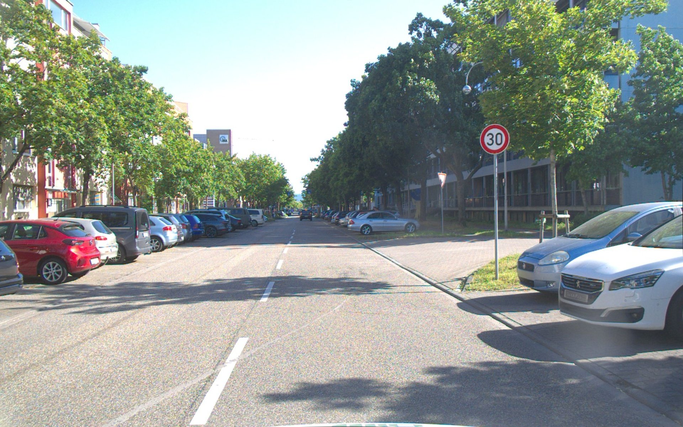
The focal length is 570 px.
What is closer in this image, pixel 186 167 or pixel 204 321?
pixel 204 321

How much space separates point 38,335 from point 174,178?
4565 cm

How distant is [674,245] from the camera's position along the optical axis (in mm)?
7015

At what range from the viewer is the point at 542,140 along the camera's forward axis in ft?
43.7

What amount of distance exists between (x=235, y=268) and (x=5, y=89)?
353 inches

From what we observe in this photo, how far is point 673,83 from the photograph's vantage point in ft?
92.0

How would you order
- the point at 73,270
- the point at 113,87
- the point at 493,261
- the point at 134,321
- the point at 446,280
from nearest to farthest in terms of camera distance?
the point at 134,321
the point at 446,280
the point at 73,270
the point at 493,261
the point at 113,87

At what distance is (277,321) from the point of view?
8.32m

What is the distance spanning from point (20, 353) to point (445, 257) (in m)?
13.2

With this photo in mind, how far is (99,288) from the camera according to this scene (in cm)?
1294

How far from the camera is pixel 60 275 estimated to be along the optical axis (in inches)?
521

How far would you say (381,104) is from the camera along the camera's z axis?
31.6 meters

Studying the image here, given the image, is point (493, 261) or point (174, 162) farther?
point (174, 162)

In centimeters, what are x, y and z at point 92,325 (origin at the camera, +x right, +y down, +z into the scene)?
(-381, 164, 859)

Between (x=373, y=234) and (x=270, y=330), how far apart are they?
81.3 ft

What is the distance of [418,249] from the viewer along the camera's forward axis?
2223cm

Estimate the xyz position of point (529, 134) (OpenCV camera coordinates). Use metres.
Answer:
(4.37, -1.73, 13.77)

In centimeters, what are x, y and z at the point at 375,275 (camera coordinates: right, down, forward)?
(71, 157, 1438)

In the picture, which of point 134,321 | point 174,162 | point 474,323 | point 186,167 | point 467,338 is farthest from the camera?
point 186,167

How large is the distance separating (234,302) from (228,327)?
2225 mm

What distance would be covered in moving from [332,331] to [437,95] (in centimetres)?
2452

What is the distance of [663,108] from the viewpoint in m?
27.9

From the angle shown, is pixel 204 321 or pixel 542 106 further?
pixel 542 106
